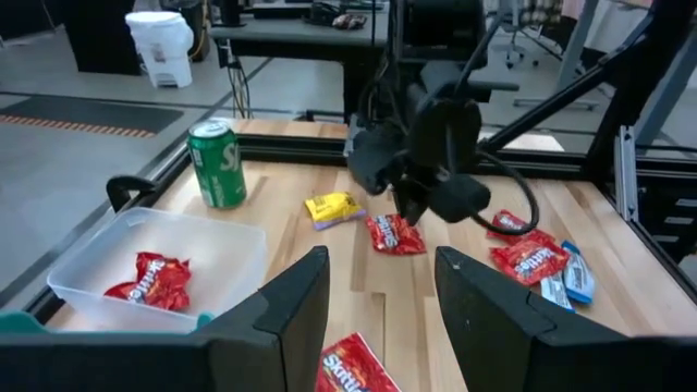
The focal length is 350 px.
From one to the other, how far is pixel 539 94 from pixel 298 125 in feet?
10.850

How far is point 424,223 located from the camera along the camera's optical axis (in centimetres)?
51.7

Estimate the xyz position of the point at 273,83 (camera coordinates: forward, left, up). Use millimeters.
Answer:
(3395, 749, 1118)

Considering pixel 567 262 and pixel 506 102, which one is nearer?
pixel 567 262

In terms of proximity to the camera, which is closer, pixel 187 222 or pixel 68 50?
pixel 187 222

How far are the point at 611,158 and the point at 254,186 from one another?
597 mm

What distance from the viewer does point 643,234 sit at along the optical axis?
507 millimetres

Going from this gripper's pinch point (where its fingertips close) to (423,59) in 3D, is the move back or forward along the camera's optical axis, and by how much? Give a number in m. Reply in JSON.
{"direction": "forward", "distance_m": 0.203}

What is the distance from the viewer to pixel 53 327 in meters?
0.363

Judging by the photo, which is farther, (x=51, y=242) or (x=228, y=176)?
(x=51, y=242)

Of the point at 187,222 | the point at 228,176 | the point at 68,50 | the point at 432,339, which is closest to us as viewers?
the point at 432,339

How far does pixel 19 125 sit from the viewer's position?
2676 millimetres

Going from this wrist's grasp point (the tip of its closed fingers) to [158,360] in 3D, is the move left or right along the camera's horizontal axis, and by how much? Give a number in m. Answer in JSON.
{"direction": "left", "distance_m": 0.030}

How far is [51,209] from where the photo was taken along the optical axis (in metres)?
1.868

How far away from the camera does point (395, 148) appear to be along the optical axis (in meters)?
0.365

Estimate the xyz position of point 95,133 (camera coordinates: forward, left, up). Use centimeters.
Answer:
(260.3, 191.0, 49.1)

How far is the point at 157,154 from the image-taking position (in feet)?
7.748

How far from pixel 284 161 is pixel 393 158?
13.48 inches

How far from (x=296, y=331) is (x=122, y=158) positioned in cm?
272.1

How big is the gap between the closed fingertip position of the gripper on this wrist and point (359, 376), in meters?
0.262

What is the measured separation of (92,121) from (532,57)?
4792mm

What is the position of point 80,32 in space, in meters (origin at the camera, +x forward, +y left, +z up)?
(3.441, 2.677, 1.649)

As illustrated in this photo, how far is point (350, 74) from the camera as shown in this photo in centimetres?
91.4

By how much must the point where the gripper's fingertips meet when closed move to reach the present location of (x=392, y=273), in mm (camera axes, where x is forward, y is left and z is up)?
(329, -41, -74)

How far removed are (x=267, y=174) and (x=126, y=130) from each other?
262.1 centimetres

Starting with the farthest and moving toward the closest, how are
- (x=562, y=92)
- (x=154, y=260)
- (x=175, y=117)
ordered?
(x=175, y=117) > (x=562, y=92) > (x=154, y=260)

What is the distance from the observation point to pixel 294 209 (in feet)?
1.763
